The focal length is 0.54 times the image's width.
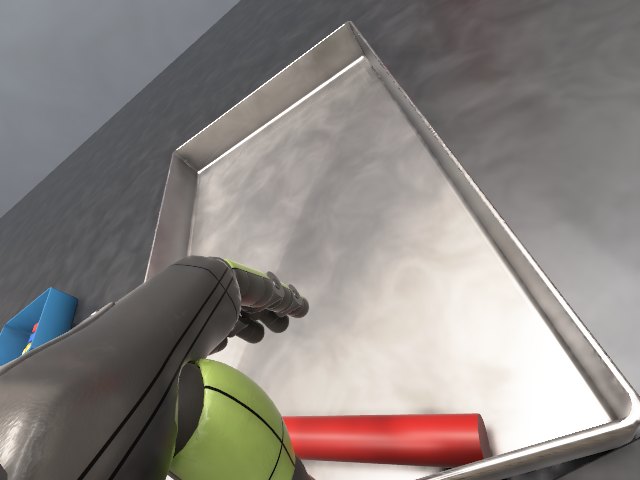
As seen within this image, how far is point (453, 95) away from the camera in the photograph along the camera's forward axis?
0.396m

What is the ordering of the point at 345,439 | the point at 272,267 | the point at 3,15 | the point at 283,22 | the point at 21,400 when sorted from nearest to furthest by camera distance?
the point at 21,400 → the point at 345,439 → the point at 272,267 → the point at 283,22 → the point at 3,15

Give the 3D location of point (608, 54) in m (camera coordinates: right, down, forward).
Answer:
(0.258, -0.166, 0.315)

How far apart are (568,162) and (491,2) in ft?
0.978

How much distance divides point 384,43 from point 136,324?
57.9 centimetres

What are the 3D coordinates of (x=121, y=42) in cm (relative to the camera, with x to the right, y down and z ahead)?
(-84.6, -84.1, 150.5)

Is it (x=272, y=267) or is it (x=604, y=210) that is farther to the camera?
(x=272, y=267)

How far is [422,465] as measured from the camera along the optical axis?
206mm

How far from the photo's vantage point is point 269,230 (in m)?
0.440

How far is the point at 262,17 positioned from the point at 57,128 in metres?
1.235

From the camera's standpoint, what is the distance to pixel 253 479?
92 millimetres

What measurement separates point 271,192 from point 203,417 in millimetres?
415

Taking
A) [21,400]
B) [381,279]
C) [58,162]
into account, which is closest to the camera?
[21,400]

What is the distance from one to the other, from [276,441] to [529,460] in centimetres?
13.2

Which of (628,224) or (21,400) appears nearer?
(21,400)

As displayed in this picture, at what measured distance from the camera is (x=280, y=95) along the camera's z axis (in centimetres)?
57.3

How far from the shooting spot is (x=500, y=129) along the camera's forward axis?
335mm

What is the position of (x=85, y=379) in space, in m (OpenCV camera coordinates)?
(-0.045, 0.027, 0.068)

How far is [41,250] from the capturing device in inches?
36.99

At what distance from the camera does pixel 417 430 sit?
20.8cm

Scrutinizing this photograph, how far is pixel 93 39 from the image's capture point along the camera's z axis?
1.471 m

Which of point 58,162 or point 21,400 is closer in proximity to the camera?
point 21,400

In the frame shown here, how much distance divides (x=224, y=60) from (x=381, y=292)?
92.2 centimetres
